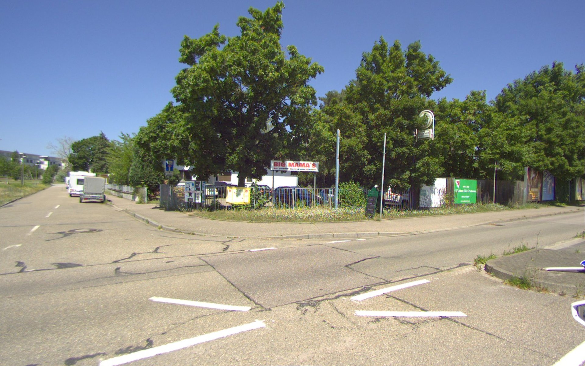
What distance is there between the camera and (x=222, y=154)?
1493 cm

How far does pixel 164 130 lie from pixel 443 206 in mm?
15264

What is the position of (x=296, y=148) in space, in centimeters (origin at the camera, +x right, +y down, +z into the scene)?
(9, -181, 1550)

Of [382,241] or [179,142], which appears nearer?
[382,241]

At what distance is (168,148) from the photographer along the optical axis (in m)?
14.1

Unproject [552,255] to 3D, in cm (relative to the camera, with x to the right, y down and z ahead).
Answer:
(536, 141, 625)

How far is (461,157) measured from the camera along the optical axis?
2128cm

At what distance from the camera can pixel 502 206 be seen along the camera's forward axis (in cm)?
1995

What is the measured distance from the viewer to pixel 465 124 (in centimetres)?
2115

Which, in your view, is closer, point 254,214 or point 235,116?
point 254,214

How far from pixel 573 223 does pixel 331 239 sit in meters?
11.6

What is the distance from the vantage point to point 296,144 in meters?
16.9

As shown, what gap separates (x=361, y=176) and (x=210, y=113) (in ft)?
29.3

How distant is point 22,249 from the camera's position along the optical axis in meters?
7.12

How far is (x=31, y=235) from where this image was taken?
890cm

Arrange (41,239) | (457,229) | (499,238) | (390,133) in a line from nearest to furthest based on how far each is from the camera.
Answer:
(41,239)
(499,238)
(457,229)
(390,133)

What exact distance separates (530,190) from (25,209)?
3578cm

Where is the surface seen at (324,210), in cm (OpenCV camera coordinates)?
(133, 109, 1346)

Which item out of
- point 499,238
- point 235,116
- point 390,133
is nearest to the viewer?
point 499,238

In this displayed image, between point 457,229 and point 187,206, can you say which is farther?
point 187,206

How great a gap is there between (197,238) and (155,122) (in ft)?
25.5

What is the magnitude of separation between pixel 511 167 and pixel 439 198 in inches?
244

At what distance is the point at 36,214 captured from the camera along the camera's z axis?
47.3 ft
